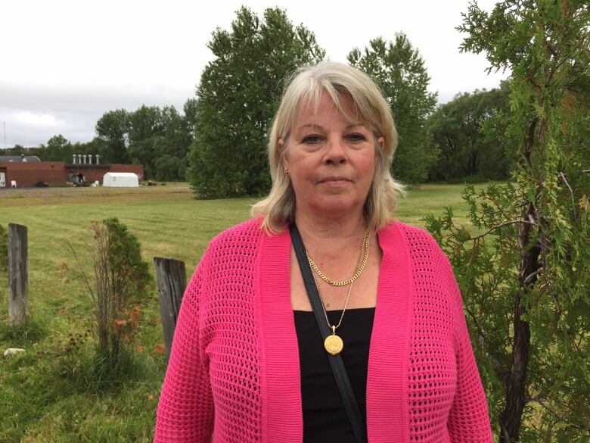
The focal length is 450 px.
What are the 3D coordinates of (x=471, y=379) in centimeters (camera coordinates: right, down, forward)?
(71, 64, 182)

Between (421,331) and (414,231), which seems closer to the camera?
(421,331)

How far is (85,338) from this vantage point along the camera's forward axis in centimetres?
498

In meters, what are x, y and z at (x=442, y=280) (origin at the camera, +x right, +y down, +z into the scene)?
(0.60, 0.24, 1.84)

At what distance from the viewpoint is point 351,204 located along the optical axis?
1.78 meters

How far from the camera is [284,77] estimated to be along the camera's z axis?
241 cm

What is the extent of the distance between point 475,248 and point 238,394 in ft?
4.00

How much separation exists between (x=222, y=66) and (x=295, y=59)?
17.6 feet

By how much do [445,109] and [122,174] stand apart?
49.0 metres

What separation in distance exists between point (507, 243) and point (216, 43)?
3455 cm

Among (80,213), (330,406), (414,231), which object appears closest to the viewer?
(330,406)

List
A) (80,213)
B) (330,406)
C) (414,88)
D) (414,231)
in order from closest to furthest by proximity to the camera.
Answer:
(330,406)
(414,231)
(80,213)
(414,88)

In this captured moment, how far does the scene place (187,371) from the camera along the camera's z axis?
1.84m

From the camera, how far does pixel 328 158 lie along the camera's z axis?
5.60 ft

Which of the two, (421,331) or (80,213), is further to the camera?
(80,213)

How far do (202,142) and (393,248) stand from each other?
32351 mm

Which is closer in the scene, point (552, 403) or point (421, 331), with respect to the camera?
point (421, 331)

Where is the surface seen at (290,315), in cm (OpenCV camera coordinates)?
(-2, 35, 168)

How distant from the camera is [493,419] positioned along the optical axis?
2.05 metres

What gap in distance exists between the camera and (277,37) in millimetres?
32875

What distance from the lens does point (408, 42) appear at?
3634 cm

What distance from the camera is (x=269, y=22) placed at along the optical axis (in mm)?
33250

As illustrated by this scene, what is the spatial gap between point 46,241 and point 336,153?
44.2 ft
